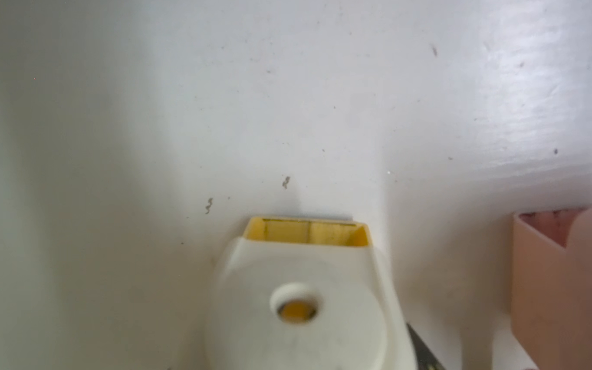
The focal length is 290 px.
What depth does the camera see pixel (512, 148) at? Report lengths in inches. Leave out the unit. 4.2
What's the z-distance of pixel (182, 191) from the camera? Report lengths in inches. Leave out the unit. 5.1
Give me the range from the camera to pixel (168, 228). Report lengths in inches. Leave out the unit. 5.3
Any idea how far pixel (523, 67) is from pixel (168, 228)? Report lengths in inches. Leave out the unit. 6.1
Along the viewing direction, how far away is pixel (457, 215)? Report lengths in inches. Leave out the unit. 4.5
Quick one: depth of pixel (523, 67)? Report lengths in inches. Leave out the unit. 3.9
